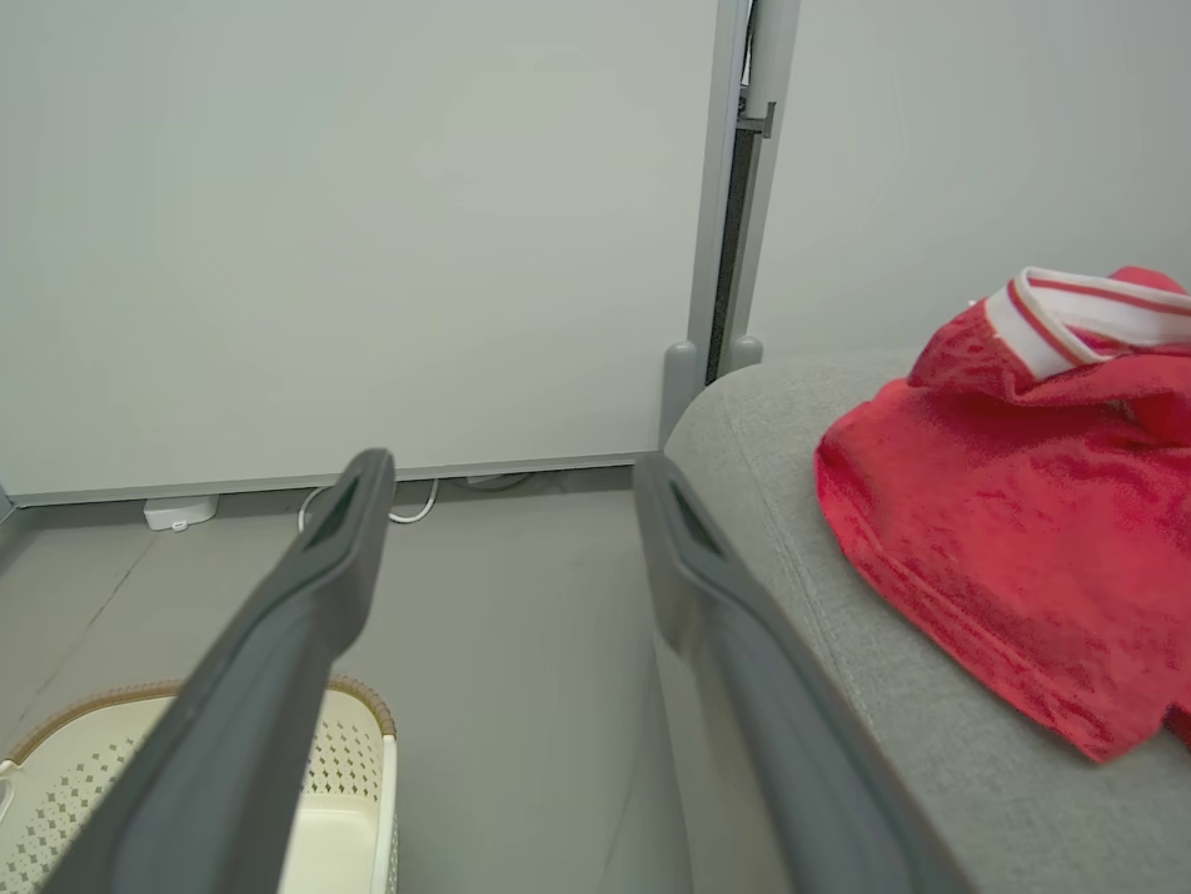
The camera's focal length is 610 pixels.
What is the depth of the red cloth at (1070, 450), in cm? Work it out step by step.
Real size ≈ 16.7 cm
Opposite edges: (1070, 276), (1070, 739)
Apparent size = 739 − 276 = 463 px
Depth = focal length × real size ÷ apparent size = 610 × 16.7 ÷ 463 = 22.0 cm
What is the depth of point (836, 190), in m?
0.65
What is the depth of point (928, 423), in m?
0.27
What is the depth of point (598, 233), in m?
0.67
